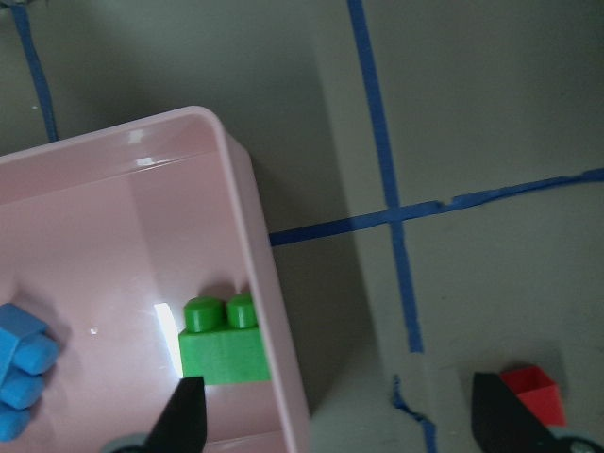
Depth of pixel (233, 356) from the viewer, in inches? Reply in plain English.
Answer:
The range from the camera to pixel (233, 356) is 11.9 inches.
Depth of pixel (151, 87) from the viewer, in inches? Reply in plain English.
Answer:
The range from the camera to pixel (151, 87) is 12.8 inches.
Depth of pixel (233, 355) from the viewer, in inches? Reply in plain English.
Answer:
The range from the camera to pixel (233, 355) is 11.9 inches.
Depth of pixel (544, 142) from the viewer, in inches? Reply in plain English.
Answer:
The range from the camera to pixel (544, 142) is 12.0 inches.
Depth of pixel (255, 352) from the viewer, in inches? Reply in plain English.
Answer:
The range from the camera to pixel (255, 352) is 11.8 inches.
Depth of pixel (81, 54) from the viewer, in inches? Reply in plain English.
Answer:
The range from the camera to pixel (81, 54) is 12.8 inches.
